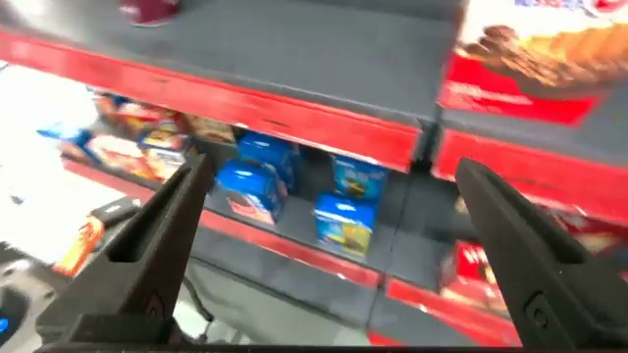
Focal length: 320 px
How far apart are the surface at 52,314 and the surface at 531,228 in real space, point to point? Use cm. 11.5 cm
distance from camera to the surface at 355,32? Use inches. 12.8 in
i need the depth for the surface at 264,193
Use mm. 591 mm
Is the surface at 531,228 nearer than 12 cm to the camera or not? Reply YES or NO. YES
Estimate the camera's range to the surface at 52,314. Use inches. 2.5 in
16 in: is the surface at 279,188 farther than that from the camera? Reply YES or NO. YES
